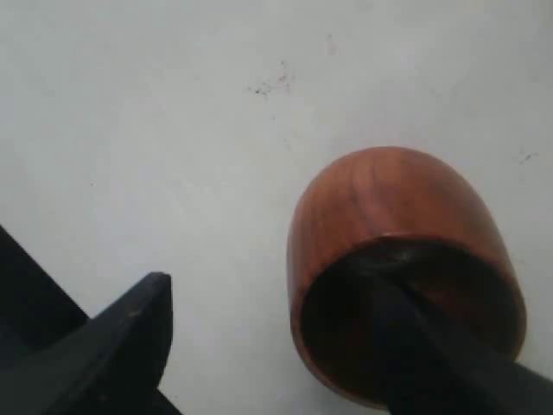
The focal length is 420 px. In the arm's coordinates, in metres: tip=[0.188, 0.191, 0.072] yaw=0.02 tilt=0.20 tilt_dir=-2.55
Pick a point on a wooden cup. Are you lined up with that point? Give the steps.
Wooden cup: at (389, 199)
Where the gripper would land: (302, 182)
Error right in the image ≈ 0.031 m
Error up in the image ≈ 0.025 m (as if seen from straight overhead; perspective puts the point's pixel below the landing spot)
Image right, in the arm's axes = (cos(yaw), sin(yaw)) = (cos(0.02), sin(0.02)) = (1.000, 0.020)
Image up, in the arm's axes = (-sin(yaw), cos(yaw)) = (-0.020, 1.000)
Move = error right × image right + error up × image up = 0.031 × (1.000, 0.020) + 0.025 × (-0.020, 1.000) = (0.030, 0.026) m
Target = tip + move = (0.188, 0.191) + (0.030, 0.026) = (0.218, 0.217) m
Distance to move = √(0.030² + 0.026²) = 0.040 m
Lined up (within 0.02 m)? 0.040 ≥ 0.02, so no
